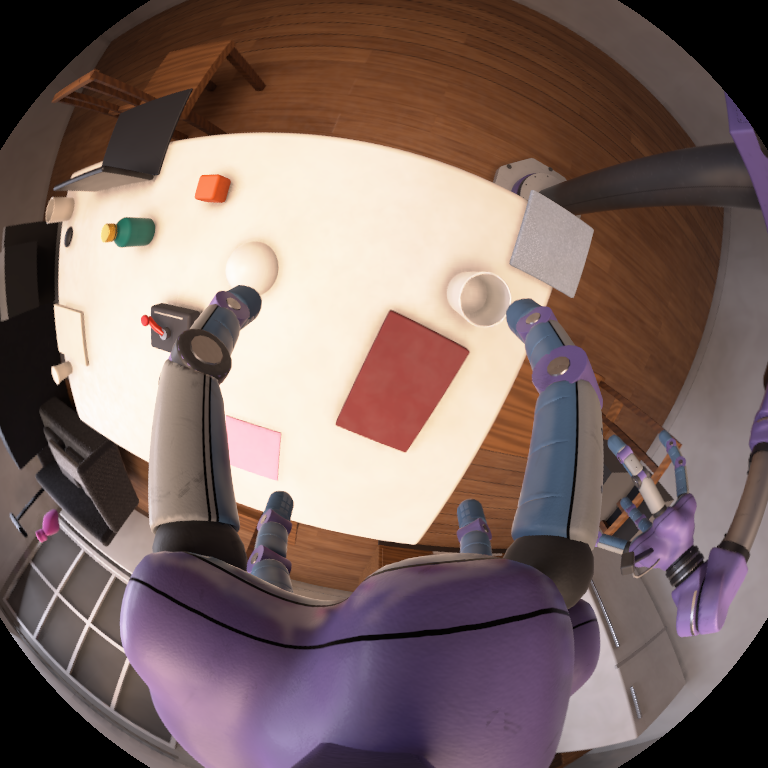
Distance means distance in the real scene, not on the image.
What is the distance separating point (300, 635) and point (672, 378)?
9.206 ft

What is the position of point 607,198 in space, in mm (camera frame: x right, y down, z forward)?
(698, -579, 494)

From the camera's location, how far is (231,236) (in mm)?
440

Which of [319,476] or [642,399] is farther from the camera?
[642,399]

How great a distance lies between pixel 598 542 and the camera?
0.268 metres

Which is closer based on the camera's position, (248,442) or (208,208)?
(208,208)

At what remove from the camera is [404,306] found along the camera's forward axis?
508mm

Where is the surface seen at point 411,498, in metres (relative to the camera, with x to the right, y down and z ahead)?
(0.079, 0.327, 0.725)

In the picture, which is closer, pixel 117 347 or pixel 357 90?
pixel 117 347

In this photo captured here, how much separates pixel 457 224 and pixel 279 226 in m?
0.342

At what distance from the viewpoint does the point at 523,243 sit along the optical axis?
434 millimetres

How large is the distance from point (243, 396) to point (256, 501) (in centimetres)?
39.3

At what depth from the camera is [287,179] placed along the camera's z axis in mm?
397

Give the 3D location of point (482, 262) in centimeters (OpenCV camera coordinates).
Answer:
(19.1, -23.6, 46.7)

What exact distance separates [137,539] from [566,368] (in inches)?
148.58

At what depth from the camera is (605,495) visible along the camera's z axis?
0.619 meters

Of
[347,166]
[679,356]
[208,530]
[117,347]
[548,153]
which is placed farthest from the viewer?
[679,356]

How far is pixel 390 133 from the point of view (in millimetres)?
876

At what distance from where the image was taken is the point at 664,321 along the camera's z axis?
117.7 centimetres

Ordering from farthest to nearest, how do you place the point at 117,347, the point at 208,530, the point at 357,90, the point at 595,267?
the point at 595,267
the point at 357,90
the point at 117,347
the point at 208,530

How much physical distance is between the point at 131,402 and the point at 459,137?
1.725 m

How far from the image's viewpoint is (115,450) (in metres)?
1.422

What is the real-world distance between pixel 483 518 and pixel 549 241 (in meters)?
0.533
